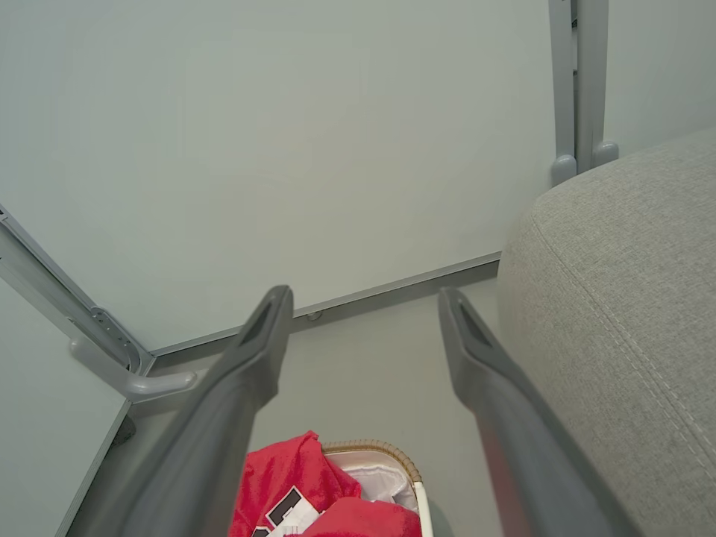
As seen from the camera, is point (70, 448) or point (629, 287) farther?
point (70, 448)

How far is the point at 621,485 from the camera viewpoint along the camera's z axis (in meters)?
0.213

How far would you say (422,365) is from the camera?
2.188 feet

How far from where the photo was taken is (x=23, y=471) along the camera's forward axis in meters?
0.527

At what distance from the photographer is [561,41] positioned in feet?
1.702

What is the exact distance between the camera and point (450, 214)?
671mm

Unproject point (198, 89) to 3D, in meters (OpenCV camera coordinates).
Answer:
(-0.238, -0.268, 0.539)

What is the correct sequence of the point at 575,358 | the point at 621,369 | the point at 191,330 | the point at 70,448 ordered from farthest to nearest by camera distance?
the point at 191,330, the point at 70,448, the point at 575,358, the point at 621,369

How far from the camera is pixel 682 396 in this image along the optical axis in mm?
194

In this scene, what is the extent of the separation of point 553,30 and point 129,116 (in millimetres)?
642

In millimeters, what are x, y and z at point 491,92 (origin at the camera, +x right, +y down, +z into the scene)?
(204, -267, 556)

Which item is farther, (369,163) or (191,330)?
(191,330)

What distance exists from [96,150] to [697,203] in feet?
2.500

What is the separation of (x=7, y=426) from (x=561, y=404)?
0.742 meters

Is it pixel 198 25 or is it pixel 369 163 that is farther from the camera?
pixel 369 163

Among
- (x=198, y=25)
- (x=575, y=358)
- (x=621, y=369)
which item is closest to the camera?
(x=621, y=369)

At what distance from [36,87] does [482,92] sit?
674mm

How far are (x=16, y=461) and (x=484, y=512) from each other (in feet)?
2.238

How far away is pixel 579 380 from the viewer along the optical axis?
0.258 meters

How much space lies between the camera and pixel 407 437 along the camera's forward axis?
570 mm

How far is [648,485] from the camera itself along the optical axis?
196 mm

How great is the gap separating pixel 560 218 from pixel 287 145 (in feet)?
1.389

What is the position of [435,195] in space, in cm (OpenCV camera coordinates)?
(13.8, -12.9, 65.0)
